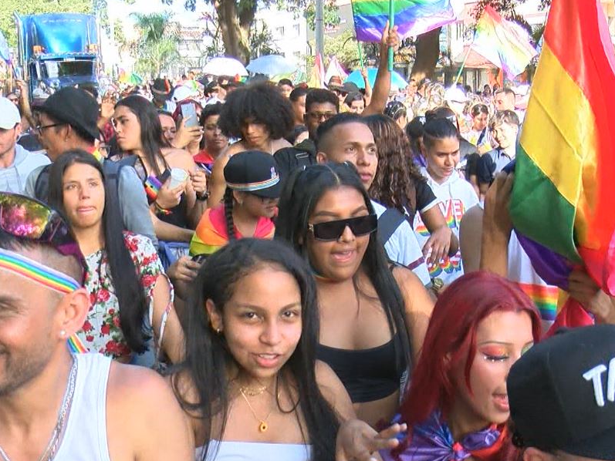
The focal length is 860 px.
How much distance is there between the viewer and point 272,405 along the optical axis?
2.53m

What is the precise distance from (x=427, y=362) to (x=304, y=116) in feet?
18.8

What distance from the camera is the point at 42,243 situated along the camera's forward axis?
1925 millimetres

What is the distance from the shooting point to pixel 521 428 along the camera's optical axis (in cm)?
187

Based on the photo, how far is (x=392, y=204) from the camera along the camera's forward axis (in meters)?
4.95

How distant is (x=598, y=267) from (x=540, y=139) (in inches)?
18.8

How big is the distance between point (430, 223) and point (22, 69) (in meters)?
28.2

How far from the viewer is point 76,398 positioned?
1.99 m

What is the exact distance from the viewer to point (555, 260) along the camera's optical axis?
3.04 meters

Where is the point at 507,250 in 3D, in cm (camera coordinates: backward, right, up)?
(-320, 75, -7)

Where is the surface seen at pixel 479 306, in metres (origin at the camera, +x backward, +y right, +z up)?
(-2.34, 0.47, -0.21)

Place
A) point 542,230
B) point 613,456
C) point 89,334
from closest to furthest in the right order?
point 613,456 → point 542,230 → point 89,334

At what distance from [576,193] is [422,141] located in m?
3.22

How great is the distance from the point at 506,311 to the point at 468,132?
1011cm

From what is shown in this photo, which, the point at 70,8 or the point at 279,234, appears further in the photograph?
the point at 70,8

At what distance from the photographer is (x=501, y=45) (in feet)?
48.9

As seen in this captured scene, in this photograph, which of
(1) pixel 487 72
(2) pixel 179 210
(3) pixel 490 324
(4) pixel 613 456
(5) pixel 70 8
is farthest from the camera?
(5) pixel 70 8

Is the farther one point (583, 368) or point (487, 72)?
point (487, 72)

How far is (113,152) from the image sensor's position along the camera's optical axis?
7101 millimetres

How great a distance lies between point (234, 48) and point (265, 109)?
27043 millimetres

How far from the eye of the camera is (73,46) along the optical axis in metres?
29.8

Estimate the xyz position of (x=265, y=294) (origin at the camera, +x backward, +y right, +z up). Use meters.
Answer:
(-2.53, -0.12, -0.19)

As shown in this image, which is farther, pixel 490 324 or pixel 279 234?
pixel 279 234
